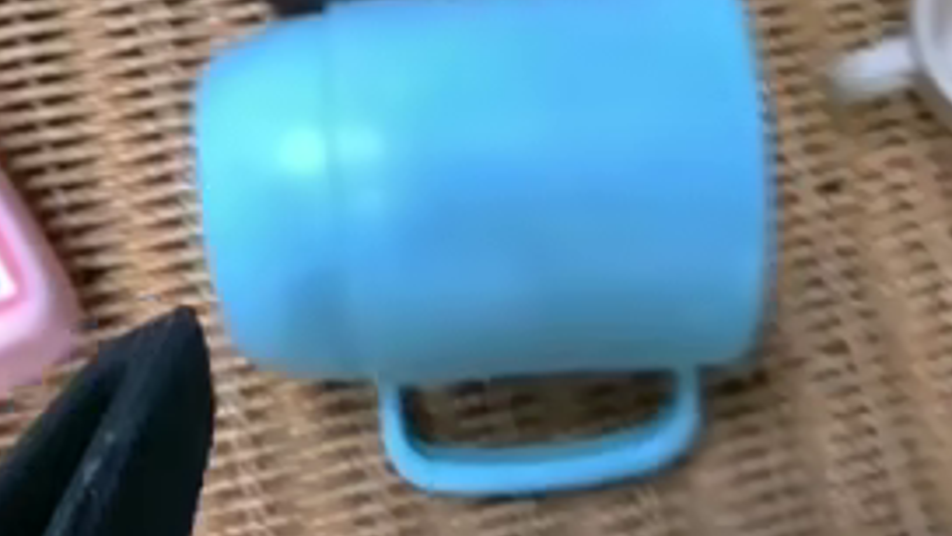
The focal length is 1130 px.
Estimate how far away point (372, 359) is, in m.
0.212
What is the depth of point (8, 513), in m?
0.094
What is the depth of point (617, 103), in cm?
19.2
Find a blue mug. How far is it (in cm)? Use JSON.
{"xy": [488, 148], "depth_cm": 19.3}
